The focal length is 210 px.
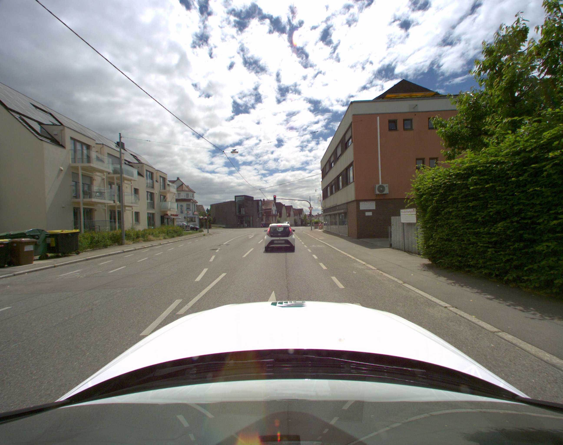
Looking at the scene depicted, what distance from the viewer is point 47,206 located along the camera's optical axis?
1467cm

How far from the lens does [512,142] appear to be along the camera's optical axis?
14.5 ft

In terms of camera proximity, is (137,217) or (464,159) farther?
(137,217)

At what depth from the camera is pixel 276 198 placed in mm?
36666

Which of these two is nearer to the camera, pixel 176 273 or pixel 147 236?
pixel 176 273

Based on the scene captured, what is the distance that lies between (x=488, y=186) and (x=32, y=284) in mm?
11943

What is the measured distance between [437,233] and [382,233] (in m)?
10.6

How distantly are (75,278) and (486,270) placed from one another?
37.3 feet

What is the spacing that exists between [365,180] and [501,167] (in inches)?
484

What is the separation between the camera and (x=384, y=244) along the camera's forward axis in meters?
12.6

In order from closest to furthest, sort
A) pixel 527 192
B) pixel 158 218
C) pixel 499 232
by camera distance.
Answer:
pixel 527 192 < pixel 499 232 < pixel 158 218

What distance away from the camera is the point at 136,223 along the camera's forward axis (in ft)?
80.9

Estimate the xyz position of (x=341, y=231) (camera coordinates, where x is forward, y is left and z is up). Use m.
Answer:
(22.56, -6.03, -1.12)

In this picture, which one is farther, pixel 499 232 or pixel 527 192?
pixel 499 232

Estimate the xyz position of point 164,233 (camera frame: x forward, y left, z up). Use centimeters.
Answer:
(2228, 1284, -123)

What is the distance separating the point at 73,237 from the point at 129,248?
313 centimetres

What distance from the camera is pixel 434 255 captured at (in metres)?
6.40

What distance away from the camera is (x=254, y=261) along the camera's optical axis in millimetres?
8507

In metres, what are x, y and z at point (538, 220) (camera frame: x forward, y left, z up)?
(3.68, -4.42, 0.01)

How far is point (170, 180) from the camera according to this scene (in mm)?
58749

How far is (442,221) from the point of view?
5956mm

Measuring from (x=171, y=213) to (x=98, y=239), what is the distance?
2214 cm

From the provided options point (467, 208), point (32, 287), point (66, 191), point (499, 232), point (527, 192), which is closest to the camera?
point (527, 192)
